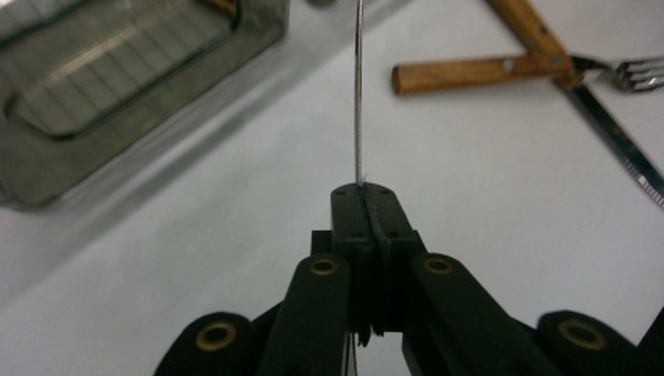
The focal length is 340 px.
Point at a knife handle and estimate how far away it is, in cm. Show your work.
Pixel: (423, 77)
Edges: (392, 80), (573, 64)
Size in the image = √((573 - 392)² + (80 - 64)²) = 182 px
Real size ≈ 10.1 cm
Depth = focal length · real size / size in the image = 340 · 10.1 / 182 = 18.9 cm
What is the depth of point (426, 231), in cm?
16.9
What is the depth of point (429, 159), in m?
0.179
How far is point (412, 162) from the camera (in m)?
0.177
